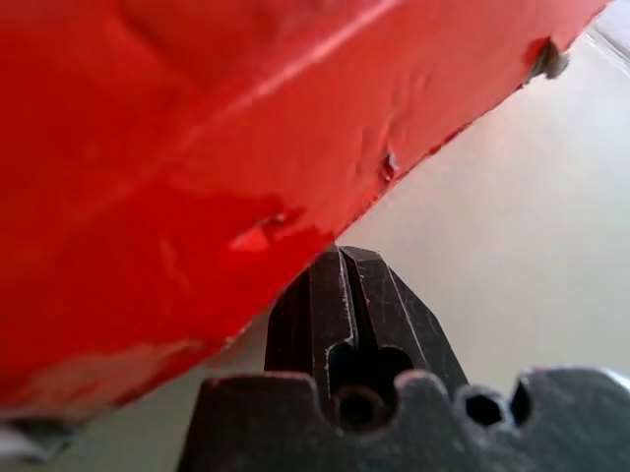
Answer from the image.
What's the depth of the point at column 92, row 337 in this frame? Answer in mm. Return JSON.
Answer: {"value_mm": 53}
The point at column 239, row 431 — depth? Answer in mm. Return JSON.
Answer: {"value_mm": 44}
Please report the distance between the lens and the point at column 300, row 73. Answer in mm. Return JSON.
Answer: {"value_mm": 50}
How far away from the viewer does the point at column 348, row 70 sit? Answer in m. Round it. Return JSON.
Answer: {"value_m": 0.06}
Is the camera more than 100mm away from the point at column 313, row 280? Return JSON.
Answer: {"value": false}
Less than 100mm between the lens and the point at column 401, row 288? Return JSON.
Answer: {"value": true}
